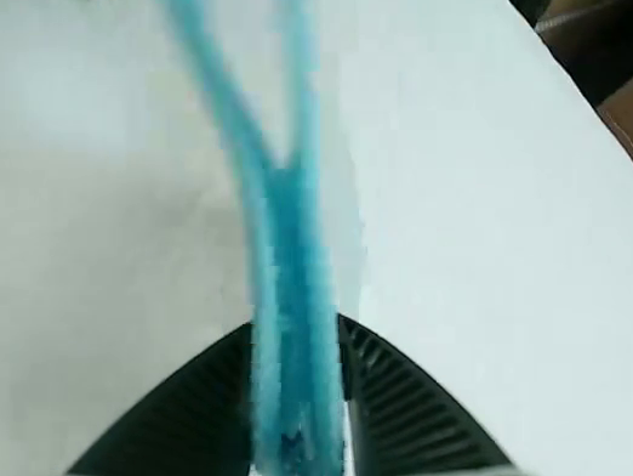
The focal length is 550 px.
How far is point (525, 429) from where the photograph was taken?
0.329m

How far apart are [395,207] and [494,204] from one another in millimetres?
77

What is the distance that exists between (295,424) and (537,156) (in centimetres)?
35.9

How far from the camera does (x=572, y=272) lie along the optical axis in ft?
1.264

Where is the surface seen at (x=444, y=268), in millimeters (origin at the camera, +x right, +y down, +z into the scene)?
(83, 20, 357)

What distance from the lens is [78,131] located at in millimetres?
320

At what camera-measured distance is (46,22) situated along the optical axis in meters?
0.342

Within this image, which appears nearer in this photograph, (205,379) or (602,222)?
(205,379)

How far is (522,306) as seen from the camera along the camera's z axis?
36.3 cm

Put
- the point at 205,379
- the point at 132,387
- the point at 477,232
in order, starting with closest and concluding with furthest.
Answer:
the point at 205,379 < the point at 132,387 < the point at 477,232

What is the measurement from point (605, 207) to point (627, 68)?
1.227m

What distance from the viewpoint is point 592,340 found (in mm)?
368

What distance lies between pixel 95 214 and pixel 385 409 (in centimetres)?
24.8

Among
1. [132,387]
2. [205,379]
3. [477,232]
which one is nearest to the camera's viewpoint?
[205,379]

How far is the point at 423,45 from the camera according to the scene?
1.409 ft

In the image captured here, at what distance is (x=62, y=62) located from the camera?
13.14 inches

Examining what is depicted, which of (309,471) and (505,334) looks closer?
(309,471)

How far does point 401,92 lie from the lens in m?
0.404

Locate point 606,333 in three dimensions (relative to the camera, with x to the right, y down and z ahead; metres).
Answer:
(0.195, 0.064, 0.374)

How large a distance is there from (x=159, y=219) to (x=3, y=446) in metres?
0.134

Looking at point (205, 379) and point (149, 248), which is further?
point (149, 248)

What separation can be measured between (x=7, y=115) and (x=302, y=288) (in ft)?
0.861

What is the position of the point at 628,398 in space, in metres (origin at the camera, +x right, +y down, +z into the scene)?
(0.202, 0.104, 0.359)
